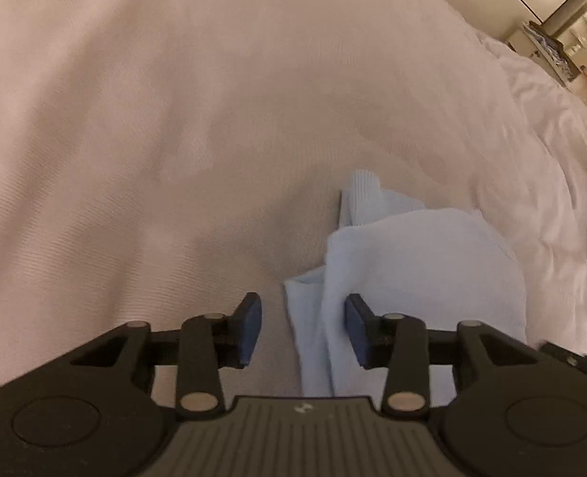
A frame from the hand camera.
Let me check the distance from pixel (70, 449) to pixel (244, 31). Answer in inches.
Roughly 11.5 in.
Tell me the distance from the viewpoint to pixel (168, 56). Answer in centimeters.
Roughly 20.2 cm.
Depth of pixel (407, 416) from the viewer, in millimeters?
Roughly 61 mm.
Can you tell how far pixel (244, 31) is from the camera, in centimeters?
Roughly 25.1 cm.
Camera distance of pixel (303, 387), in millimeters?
Roughly 173 mm.
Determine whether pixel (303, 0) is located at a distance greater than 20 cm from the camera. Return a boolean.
True
